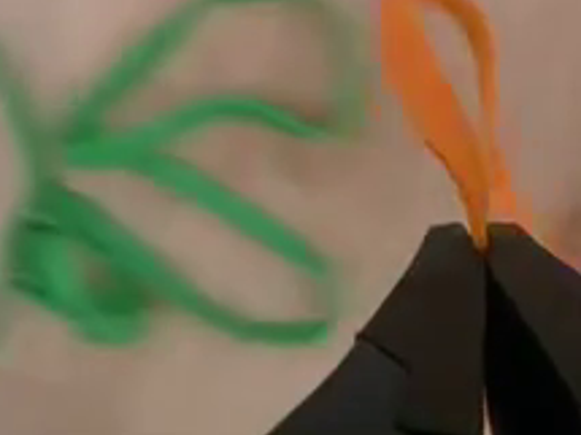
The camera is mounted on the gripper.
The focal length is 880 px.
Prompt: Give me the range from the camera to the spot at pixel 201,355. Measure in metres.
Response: The spot at pixel 201,355 sits about 0.215 m away.

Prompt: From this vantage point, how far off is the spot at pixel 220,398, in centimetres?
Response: Roughly 21.8 cm from the viewpoint.

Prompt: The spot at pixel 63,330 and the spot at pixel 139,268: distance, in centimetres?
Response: roughly 2.3 cm

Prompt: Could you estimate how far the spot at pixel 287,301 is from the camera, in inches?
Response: 8.4 in from the camera.

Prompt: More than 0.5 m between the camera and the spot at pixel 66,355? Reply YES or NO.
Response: NO.

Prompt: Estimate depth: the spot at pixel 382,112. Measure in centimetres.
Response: 20.3 cm or so.

